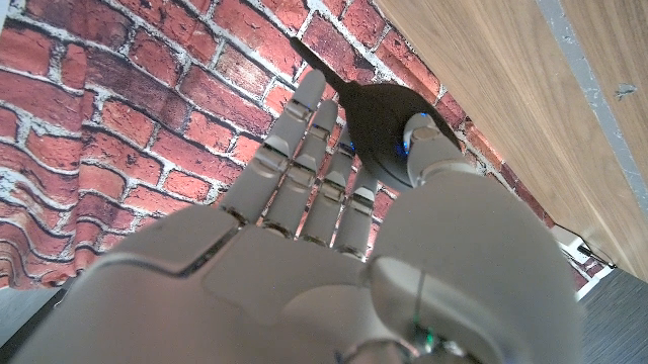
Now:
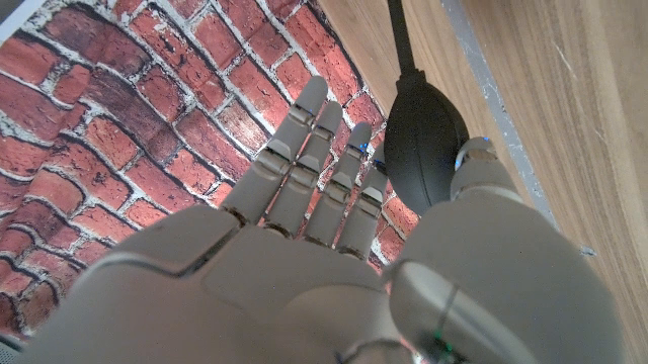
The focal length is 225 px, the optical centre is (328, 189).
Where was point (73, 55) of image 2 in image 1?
[62, 33]
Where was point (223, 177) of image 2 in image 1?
[238, 130]
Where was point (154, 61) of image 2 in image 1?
[136, 24]
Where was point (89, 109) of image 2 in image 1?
[97, 95]
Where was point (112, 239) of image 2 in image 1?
[162, 212]
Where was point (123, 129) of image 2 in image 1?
[133, 107]
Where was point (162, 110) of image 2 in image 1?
[162, 77]
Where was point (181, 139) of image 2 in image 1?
[189, 101]
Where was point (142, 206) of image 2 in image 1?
[176, 177]
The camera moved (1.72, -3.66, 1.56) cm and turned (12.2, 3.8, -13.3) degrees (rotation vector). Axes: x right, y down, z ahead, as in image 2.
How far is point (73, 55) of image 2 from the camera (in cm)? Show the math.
In image 1: (62, 33)
Lens distortion: small, but non-square pixels can throw off triangulation
Depth by eye ≈ 30.2 cm
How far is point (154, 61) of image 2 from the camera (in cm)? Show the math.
In image 1: (136, 24)
Lens distortion: small, but non-square pixels can throw off triangulation
Depth by eye ≈ 41.7 cm
